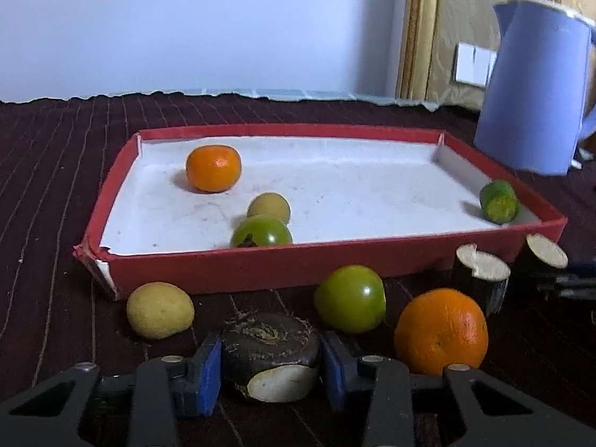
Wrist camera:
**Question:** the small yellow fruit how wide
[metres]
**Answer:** 0.031 m.

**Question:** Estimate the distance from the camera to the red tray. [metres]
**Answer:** 0.203 m.

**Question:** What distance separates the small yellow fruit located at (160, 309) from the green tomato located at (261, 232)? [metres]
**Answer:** 0.067 m.

